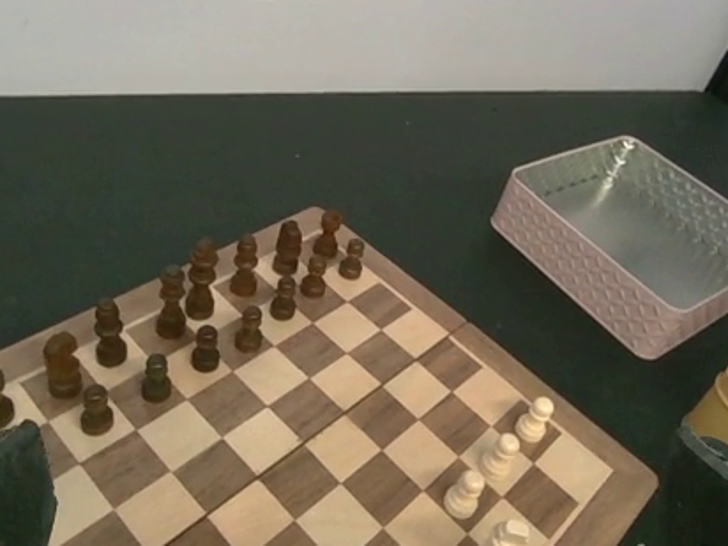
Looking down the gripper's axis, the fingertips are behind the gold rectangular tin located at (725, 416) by 254 millimetres.
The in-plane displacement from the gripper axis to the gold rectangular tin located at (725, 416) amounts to 217 millimetres right and 205 millimetres down.
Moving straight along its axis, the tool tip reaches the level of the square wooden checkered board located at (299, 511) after 168 millimetres.
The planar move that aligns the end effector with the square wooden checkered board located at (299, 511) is 30 millimetres left and 192 millimetres down.
